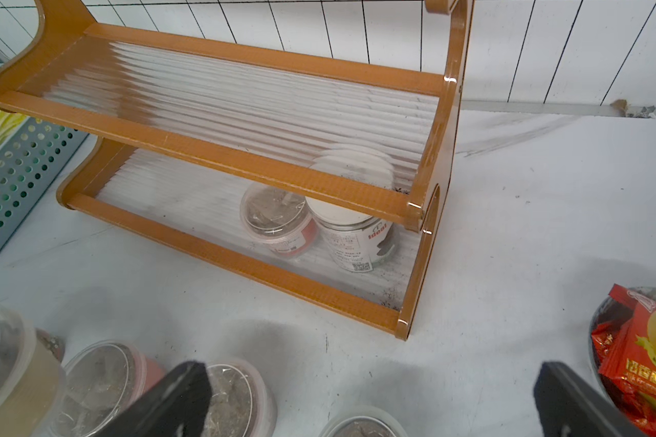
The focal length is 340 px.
[request] How far is the fingertip position from the labelled jar located at (278, 221), in meters?
[reply] 0.269 m
